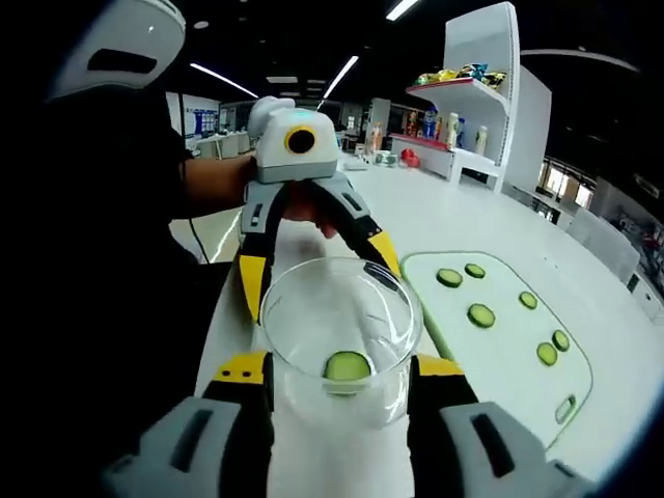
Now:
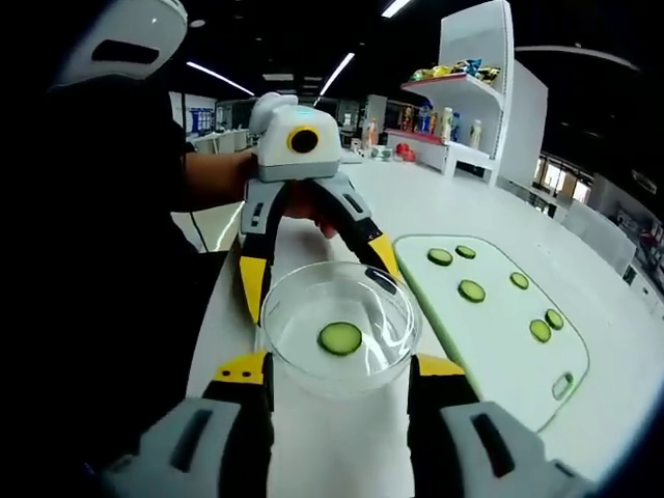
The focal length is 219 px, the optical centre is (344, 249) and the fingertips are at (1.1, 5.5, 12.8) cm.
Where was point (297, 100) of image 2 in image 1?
[294, 103]
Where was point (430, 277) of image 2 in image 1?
[438, 300]
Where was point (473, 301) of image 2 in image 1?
[482, 326]
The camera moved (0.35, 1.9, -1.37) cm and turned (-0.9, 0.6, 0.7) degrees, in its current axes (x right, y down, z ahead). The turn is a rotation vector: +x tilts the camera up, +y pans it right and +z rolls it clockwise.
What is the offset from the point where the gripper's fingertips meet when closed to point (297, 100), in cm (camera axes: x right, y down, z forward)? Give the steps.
Match in image 1: (294, 103)
Lens distortion: too large to triangulate
Depth: about 17.6 cm
Right of the camera: about -4.7 cm
Down from the camera: about -14.8 cm
From the fingertips = (right, down, depth) - fingertips = (-4.7, -14.8, 17.6) - (1.1, 5.5, 12.8) = (-5.8, -20.3, 4.8) cm
Between the fingers? no
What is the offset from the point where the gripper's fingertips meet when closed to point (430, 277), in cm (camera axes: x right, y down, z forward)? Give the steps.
Match in image 1: (438, 300)
Lens distortion: too large to triangulate
Depth: about 22.3 cm
Right of the camera: about 9.2 cm
Down from the camera: about 3.0 cm
From the fingertips = (right, down, depth) - fingertips = (9.2, 3.0, 22.3) - (1.1, 5.5, 12.8) = (8.1, -2.5, 9.5) cm
Between the fingers? no
